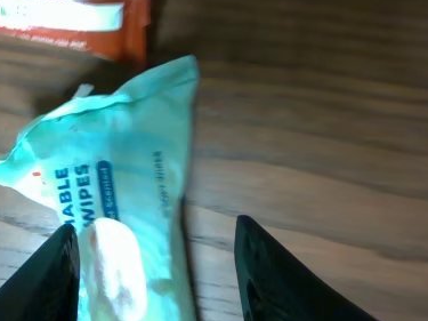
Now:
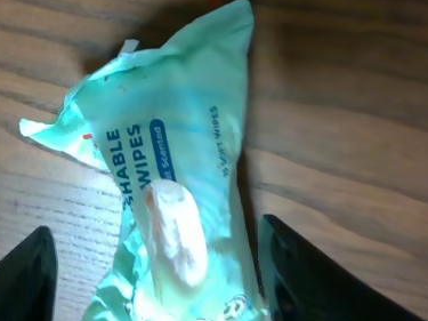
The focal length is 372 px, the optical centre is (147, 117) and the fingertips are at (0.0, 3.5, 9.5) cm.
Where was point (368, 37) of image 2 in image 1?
[275, 99]
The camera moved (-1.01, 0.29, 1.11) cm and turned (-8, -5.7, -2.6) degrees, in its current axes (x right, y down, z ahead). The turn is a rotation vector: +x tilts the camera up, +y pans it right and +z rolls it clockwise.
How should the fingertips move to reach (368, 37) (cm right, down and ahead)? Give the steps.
Match in image 1: (275, 99)
Lens distortion: small
Without the rotation = (275, 99) rotated by (8, 5.7, 2.6) degrees = (322, 51)
Disparity in x = 322 - 368 = -46 px
Pixels from centre = 322 - 147 = 175 px
Depth = (focal length * move right - pixels from centre * move ahead) / disparity = (372 * (-1.01) - 175 * 1.11) / (-46) = (-375.72 - 194.25) / (-46) = -569.97 / (-46) = 12.4 cm
Right of the camera = (x - centre x) * depth / focal length = (368 - 147) * 12.4 / 372 = 7.4 cm
Down from the camera = (y - centre y) * depth / focal length = (37 - 117) * 12.4 / 372 = -2.7 cm
Offset = (right, down, depth) - fingertips = (7.4, -2.7, 12.4) - (0.0, 3.5, 9.5) = (7.4, -6.2, 2.9) cm
Would closing now pinch that exact spot? no
